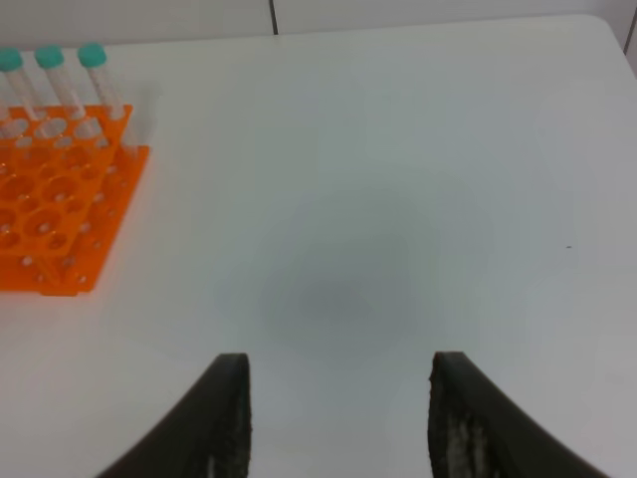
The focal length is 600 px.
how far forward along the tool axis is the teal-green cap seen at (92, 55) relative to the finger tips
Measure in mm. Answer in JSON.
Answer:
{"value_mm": 392}
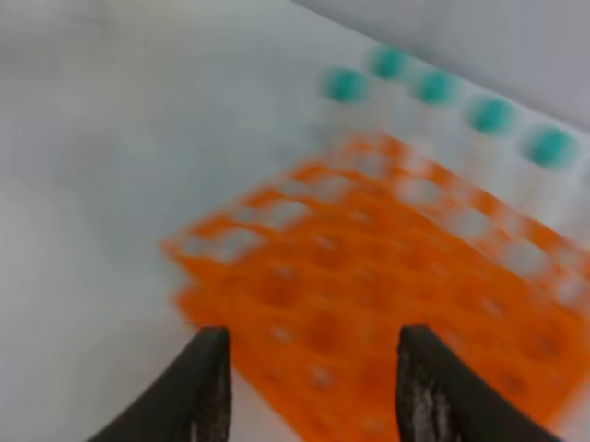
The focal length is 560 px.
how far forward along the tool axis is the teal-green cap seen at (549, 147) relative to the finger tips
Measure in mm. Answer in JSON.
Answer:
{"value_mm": 189}
